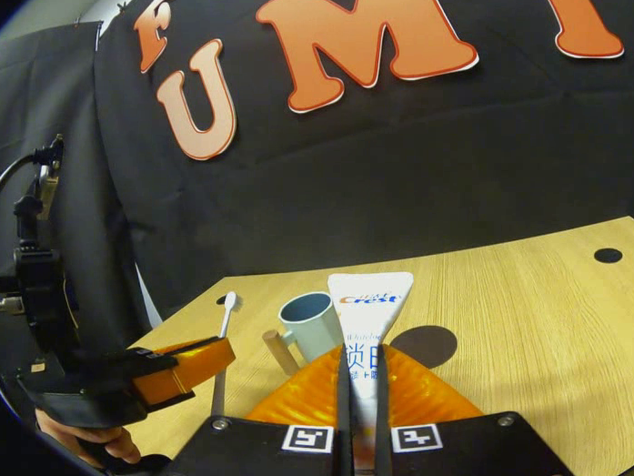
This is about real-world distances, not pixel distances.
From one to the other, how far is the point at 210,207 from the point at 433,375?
2.490 ft

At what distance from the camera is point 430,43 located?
0.345 m

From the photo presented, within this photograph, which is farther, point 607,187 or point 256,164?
point 256,164

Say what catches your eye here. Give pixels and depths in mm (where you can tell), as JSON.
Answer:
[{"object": "coaster", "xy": [425, 344], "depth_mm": 325}, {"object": "cup", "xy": [311, 319], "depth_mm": 313}, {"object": "white toothpaste tube", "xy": [369, 306], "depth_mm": 159}, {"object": "toothbrush", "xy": [231, 303]}]

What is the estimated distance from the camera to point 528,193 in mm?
418

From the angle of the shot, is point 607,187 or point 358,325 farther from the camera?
point 607,187

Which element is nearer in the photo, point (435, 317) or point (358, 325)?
point (358, 325)

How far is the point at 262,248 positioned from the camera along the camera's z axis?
756 millimetres

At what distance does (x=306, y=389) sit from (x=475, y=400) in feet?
0.724

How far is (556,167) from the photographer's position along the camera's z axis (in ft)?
1.203

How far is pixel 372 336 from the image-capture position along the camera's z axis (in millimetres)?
141

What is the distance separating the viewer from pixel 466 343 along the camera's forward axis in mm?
297

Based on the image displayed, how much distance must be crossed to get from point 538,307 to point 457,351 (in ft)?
0.440

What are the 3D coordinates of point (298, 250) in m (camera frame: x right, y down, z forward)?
(-0.045, 0.035, 0.705)

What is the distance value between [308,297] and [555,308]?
1.076ft

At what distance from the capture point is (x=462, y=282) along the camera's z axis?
42.6 centimetres

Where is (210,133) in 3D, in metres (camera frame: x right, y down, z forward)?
(-0.270, -0.283, 0.642)

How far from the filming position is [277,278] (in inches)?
28.29
